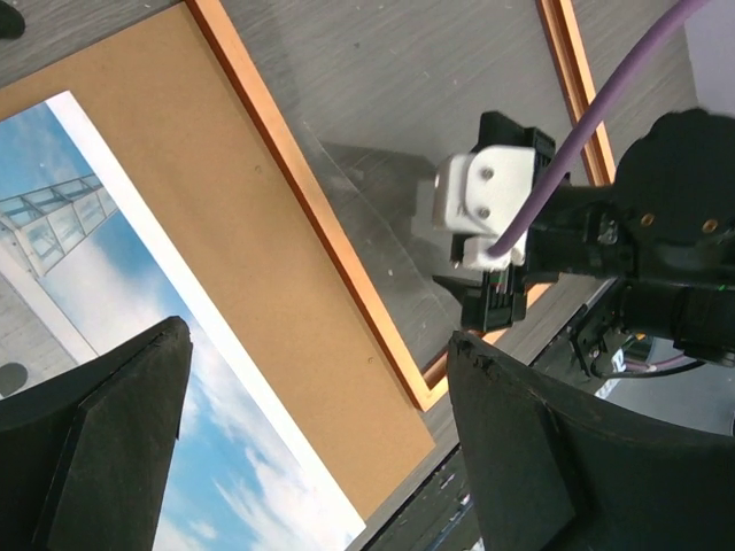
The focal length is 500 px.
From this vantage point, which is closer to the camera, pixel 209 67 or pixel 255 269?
pixel 209 67

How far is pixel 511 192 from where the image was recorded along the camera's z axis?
256 millimetres

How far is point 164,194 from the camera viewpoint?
30.2 centimetres

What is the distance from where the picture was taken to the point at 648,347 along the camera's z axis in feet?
2.146

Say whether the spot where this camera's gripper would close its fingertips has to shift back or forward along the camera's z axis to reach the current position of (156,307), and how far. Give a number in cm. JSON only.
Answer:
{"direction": "forward", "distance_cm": 15.8}

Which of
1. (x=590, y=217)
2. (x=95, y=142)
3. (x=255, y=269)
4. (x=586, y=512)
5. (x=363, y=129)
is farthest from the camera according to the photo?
(x=363, y=129)

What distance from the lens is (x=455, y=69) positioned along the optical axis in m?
0.430

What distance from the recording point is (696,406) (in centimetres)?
75.7

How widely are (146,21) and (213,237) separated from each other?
13.5 centimetres

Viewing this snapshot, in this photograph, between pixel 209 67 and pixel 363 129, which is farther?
pixel 363 129

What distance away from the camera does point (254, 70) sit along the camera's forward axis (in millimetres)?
311

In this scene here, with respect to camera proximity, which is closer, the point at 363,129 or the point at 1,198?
the point at 1,198

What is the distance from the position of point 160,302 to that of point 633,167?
10.66 inches

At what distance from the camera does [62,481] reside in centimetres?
7.3

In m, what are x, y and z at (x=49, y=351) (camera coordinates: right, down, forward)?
(-0.186, 0.045, 0.274)

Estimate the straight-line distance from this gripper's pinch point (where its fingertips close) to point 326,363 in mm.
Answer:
241

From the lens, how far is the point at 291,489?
0.379 meters

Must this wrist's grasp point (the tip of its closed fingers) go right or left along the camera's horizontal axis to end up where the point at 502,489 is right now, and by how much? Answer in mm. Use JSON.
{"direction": "right", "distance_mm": 42}

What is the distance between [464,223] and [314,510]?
270mm

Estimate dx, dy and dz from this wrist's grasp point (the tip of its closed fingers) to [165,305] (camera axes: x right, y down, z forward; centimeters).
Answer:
(-11.5, 0.1, 16.1)

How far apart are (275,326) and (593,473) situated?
30.2 cm

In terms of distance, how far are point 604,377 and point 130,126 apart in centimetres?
56.3

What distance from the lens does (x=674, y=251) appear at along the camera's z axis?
0.769 ft

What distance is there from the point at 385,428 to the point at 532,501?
1.138 feet

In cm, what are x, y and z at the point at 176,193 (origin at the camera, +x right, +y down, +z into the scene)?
(-12.1, -5.2, 30.6)

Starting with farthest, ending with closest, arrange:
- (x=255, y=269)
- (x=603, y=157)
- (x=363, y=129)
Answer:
(x=603, y=157) > (x=363, y=129) > (x=255, y=269)

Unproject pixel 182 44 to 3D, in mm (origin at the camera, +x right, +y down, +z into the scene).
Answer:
(-115, -143, 298)
